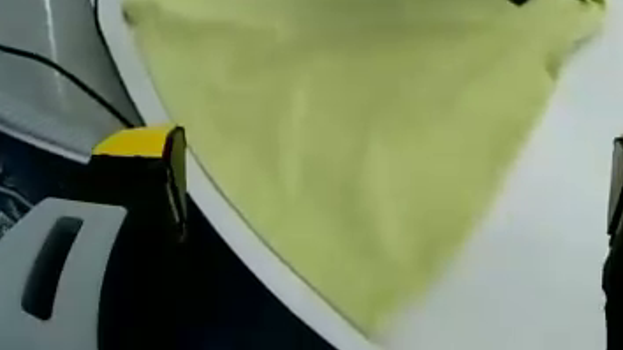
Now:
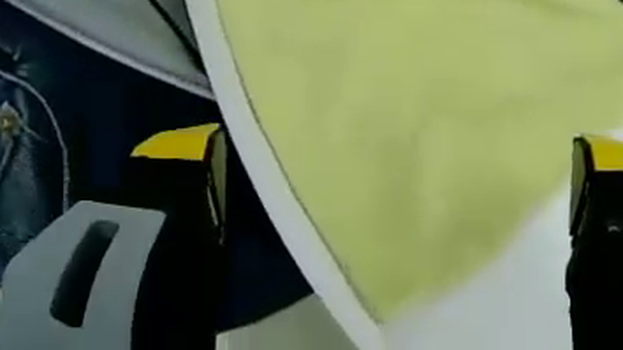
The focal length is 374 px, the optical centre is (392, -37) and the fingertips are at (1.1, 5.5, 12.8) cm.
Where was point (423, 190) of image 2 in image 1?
[377, 213]
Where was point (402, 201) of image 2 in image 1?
[359, 227]
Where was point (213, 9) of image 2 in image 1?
[156, 99]
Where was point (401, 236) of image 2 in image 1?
[367, 257]
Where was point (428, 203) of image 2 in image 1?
[384, 223]
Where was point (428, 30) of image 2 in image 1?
[346, 76]
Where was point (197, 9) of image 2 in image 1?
[143, 102]
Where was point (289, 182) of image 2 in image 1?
[254, 231]
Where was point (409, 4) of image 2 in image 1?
[325, 57]
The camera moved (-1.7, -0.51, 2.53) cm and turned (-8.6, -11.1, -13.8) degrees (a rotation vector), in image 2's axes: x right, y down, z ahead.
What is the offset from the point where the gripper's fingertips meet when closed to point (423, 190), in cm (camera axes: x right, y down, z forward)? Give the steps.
Same point in image 1: (377, 213)
Lens distortion: too large to triangulate
Estimated depth ~ 14.2 cm
Right of the camera ~ 1.3 cm
Down from the camera ~ 10.0 cm
From the fingertips = (right, down, depth) - fingertips = (1.3, 10.0, 14.2) - (1.1, 5.5, 12.8) = (0.2, 4.5, 1.4) cm
Would the fingertips close on that exact spot? no
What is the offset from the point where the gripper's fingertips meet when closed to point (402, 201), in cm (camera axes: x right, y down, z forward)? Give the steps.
Same point in image 1: (359, 227)
Lens distortion: too large to triangulate
Estimated depth ~ 14.0 cm
Right of the camera ~ 0.4 cm
Down from the camera ~ 10.4 cm
From the fingertips = (right, down, depth) - fingertips = (0.4, 10.4, 14.0) - (1.1, 5.5, 12.8) = (-0.7, 4.9, 1.2) cm
Would the fingertips close on that exact spot? no
